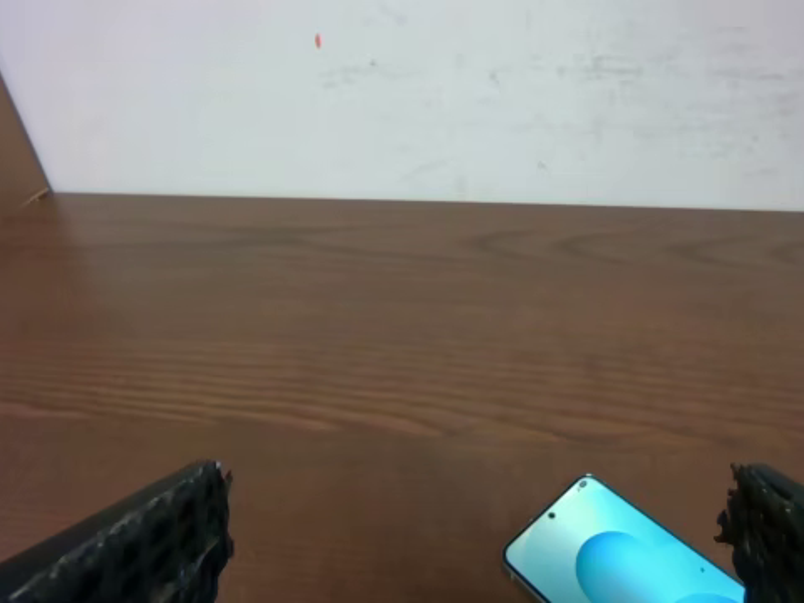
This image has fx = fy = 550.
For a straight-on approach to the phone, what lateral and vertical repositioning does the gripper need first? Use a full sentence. Pointing the fingers straight at the phone calls for a shift of 55 mm to the right and 142 mm down.
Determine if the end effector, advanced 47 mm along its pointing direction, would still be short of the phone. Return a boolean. true
